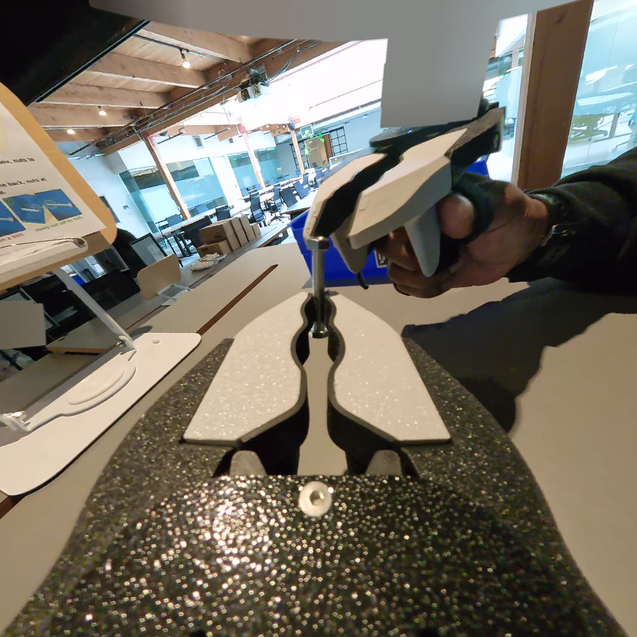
Question: What's the z-distance of the spot at pixel 562,317 from the camera?
A. 13.9 in
B. 20.2 in
C. 9.6 in
D. 6.6 in
Answer: C

Question: Quick one: the spot at pixel 83,416 or the spot at pixel 44,20, which is farther out from the camera?
A. the spot at pixel 44,20
B. the spot at pixel 83,416
Answer: A

Question: Next: the spot at pixel 517,257 or the spot at pixel 605,285, which is closer to the camera?
A. the spot at pixel 517,257
B. the spot at pixel 605,285
Answer: A

Question: Roughly how far is the spot at pixel 562,317 from the spot at pixel 83,416 in the actual scene?
A. 19.4 in
B. 57.8 in
C. 33.5 in
D. 11.3 in
Answer: A

Question: Tell me the distance from the camera to the spot at pixel 57,240.
A. 8.5 in
B. 12.9 in
Answer: B

Question: What's the distance from my viewpoint to the spot at pixel 126,363?
A. 27.4 in
B. 14.2 in
Answer: B

Question: Find the distance between the spot at pixel 126,363 and the spot at pixel 57,240.
A. 6.8 in
B. 9.5 in
C. 13.3 in
Answer: A

